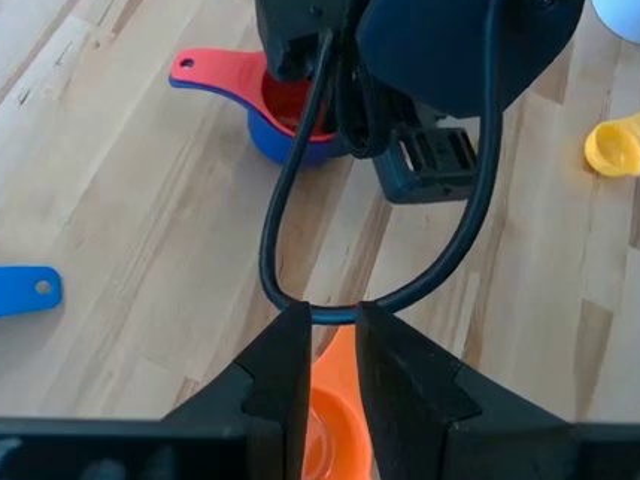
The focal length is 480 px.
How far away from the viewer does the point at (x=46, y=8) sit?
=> 0.383 meters
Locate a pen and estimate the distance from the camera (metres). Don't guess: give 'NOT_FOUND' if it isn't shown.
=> NOT_FOUND
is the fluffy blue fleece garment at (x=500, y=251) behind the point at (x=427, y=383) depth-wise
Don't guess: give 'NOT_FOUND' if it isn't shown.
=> NOT_FOUND
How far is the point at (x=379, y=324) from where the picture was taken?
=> 0.093 meters
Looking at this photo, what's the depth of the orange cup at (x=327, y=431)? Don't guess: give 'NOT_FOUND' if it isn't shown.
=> 0.310 meters
